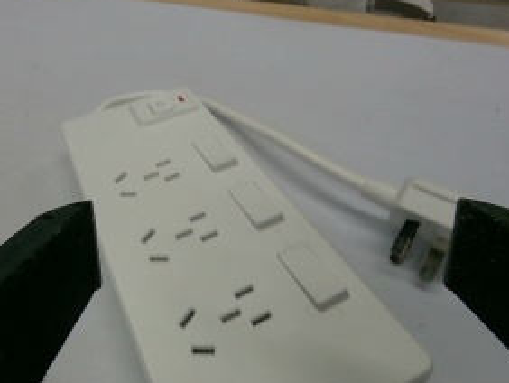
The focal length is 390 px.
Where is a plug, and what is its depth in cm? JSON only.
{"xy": [423, 212], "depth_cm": 16.5}
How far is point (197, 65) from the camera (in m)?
0.33
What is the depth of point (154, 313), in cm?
14.1
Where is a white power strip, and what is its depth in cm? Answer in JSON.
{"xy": [262, 327], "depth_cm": 13.6}
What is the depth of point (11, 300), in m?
0.06
